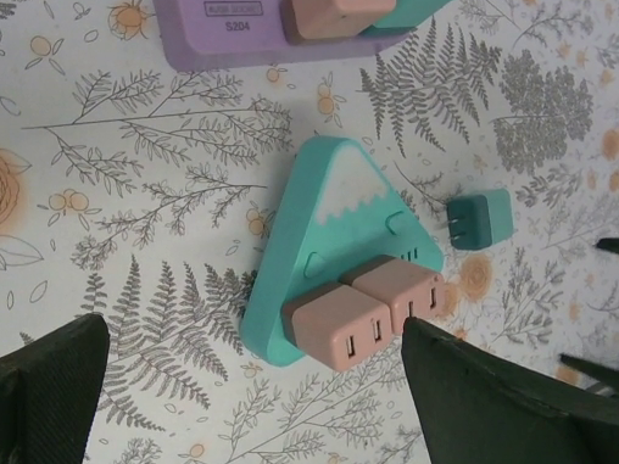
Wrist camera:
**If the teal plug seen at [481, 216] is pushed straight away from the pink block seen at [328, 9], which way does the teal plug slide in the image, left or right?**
Right

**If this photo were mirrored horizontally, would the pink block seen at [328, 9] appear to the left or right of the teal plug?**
Right

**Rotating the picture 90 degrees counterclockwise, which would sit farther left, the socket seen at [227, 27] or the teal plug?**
The socket

